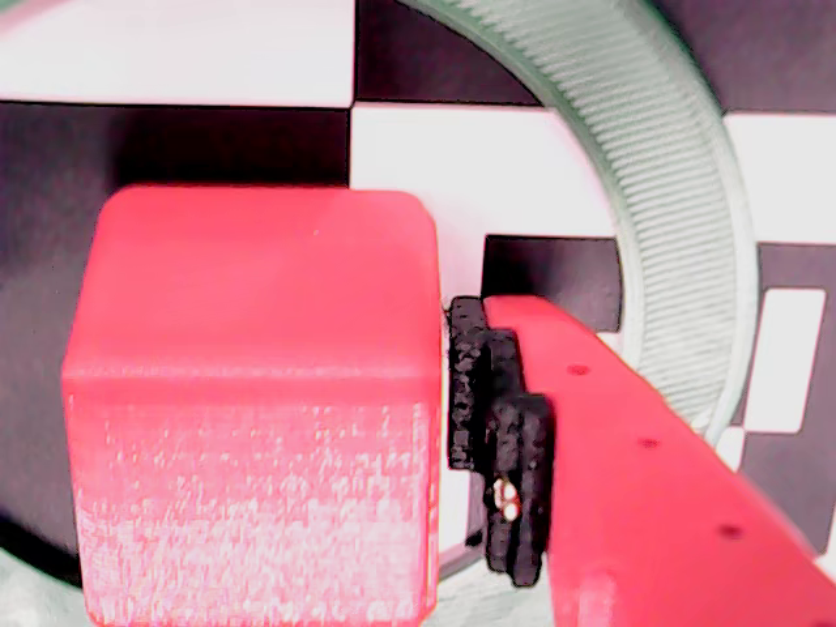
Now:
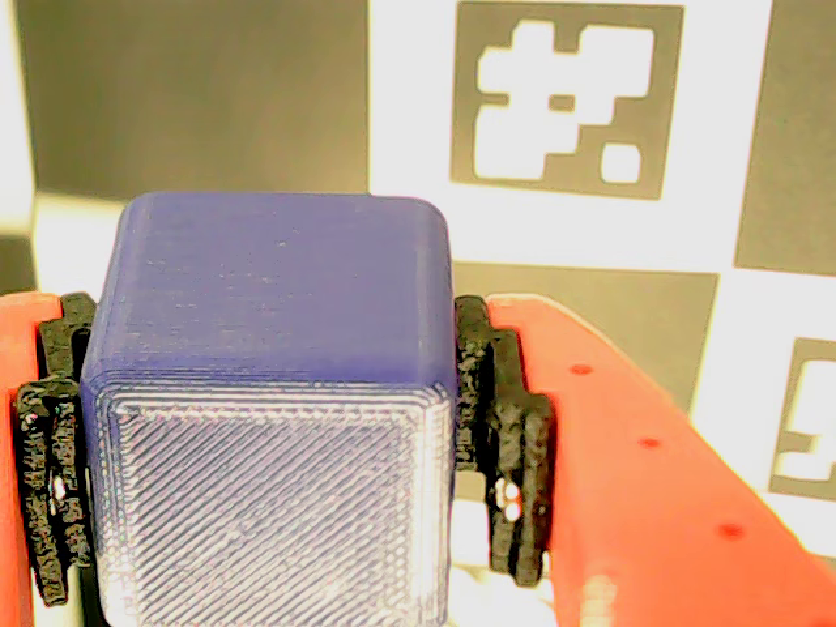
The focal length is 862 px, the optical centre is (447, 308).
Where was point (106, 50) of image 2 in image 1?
out of view
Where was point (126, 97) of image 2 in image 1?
out of view
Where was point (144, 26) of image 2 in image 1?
out of view
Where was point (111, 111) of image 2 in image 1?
out of view
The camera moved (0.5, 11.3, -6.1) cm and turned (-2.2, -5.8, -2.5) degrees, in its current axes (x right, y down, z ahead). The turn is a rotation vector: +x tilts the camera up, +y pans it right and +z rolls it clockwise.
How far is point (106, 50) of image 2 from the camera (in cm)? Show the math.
Same point in image 1: out of view, so can't triangulate
Depth by eye: about 27.9 cm
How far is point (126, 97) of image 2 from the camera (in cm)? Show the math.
Same point in image 1: out of view, so can't triangulate
Depth by eye: about 28.5 cm
